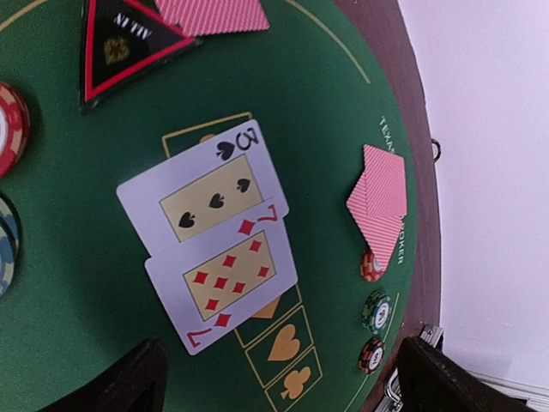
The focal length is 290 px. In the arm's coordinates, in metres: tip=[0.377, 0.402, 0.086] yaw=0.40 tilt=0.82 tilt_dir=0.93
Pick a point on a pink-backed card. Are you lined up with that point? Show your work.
Pink-backed card: pixel (201, 17)
Going straight down, the gripper lands at: (194, 304)
Offset right in the image ~ -0.003 m
Offset up in the image ~ 0.149 m
Image right, in the arm's axes = (cos(yaw), sin(yaw)) = (cos(0.40), sin(0.40)) = (0.921, 0.389)
Image up, in the arm's axes = (-sin(yaw), cos(yaw)) = (-0.389, 0.921)
Move = offset right * image right + offset up * image up = -0.003 * (0.921, 0.389) + 0.149 * (-0.389, 0.921) = (-0.061, 0.136) m
New position = tip + move = (0.377, 0.402) + (-0.061, 0.136) = (0.316, 0.538) m
Distance to move = sqrt((-0.061)**2 + 0.136**2) = 0.149 m
Lined up (within 0.02 m)? 0.149 >= 0.02, so no
